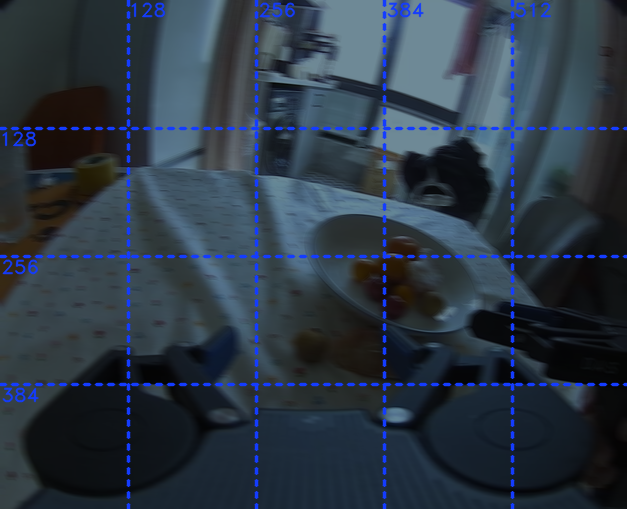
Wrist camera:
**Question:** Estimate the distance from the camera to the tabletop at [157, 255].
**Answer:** ~292 millimeters

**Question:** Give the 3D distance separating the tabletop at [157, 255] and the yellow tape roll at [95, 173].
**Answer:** ~233 millimeters

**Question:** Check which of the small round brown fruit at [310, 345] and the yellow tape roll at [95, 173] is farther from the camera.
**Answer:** The yellow tape roll

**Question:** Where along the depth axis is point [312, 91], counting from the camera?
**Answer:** ~2053 millimeters

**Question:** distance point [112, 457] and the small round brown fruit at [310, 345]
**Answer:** ~191 millimeters

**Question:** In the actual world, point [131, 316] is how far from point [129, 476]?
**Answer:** ~222 millimeters

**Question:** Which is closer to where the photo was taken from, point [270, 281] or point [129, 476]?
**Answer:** Point [129, 476]

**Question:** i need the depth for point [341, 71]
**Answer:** ~2436 millimeters

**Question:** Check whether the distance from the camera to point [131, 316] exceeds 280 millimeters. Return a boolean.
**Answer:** False

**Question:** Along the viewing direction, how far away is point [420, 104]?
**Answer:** ~2343 millimeters

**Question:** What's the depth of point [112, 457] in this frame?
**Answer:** ~38 millimeters

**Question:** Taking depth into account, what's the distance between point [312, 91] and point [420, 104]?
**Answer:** ~1074 millimeters

